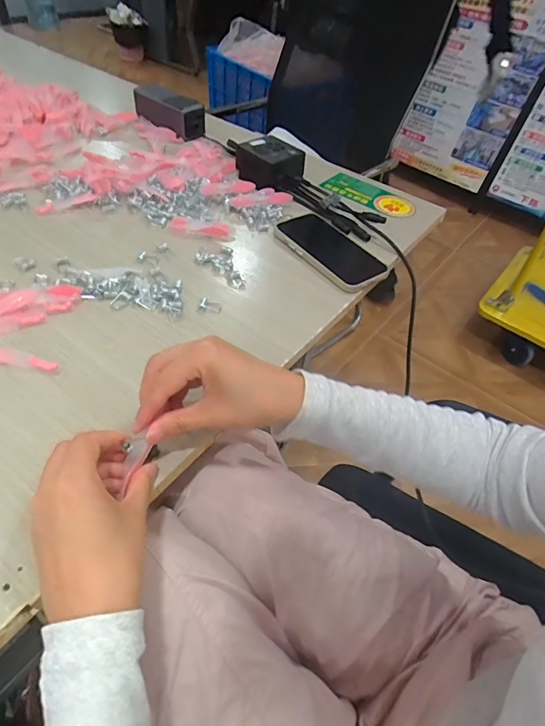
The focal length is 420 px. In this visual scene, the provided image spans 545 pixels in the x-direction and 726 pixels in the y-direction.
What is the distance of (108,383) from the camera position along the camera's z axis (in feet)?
1.177

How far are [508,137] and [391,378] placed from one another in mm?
1507

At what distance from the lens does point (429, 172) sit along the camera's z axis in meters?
2.160

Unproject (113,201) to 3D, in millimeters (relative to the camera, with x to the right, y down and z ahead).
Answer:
(-208, -212, 545)

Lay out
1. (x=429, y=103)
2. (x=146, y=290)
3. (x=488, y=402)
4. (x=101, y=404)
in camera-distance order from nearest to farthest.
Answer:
(x=101, y=404), (x=146, y=290), (x=488, y=402), (x=429, y=103)

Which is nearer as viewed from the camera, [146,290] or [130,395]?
[130,395]

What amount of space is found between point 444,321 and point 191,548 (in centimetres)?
138.3

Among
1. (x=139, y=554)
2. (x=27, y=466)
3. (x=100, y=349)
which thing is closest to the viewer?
(x=139, y=554)

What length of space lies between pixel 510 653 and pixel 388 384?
0.996 m

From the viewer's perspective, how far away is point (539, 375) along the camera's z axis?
1.386 m

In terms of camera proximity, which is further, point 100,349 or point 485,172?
point 485,172

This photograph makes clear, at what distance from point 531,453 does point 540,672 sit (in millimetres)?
133

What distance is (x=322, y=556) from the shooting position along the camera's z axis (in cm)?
36.3

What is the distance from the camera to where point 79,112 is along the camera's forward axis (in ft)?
2.278

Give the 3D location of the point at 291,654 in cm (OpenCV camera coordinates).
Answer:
(1.9, 28.7, 41.0)

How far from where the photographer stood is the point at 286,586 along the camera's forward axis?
37.2 cm

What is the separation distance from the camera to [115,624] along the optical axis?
0.209m

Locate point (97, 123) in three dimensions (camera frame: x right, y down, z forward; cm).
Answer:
(-29.2, -40.0, 69.7)

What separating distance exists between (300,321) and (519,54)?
2093mm

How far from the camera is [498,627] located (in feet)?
1.214

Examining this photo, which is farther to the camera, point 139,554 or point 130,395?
point 130,395

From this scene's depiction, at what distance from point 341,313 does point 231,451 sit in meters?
0.190

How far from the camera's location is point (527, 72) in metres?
1.807
